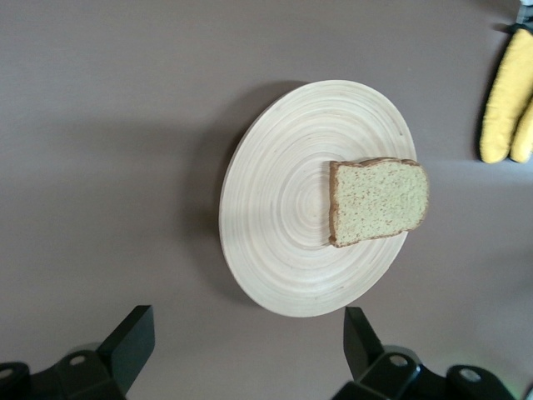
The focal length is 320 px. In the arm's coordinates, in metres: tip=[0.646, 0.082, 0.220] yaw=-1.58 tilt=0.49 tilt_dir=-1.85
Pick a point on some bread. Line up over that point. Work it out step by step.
Bread: at (380, 200)
Going straight down, the gripper lands at: (168, 223)
Error right in the picture ≈ 0.276 m
Error up in the picture ≈ 0.003 m
Picture right, in the arm's axes = (cos(yaw), sin(yaw)) = (cos(-1.58), sin(-1.58)) = (-0.009, -1.000)
Picture up, in the arm's axes = (-sin(yaw), cos(yaw)) = (1.000, -0.009)
Move = error right × picture right + error up × picture up = 0.276 × (-0.009, -1.000) + 0.003 × (1.000, -0.009) = (0.001, -0.276) m
New position = tip + move = (0.646, 0.082) + (0.001, -0.276) = (0.647, -0.194) m
Length of the move = √(0.001² + (-0.276)²) = 0.276 m
Lined up already (within 0.02 m)? 0.276 ≥ 0.02, so no
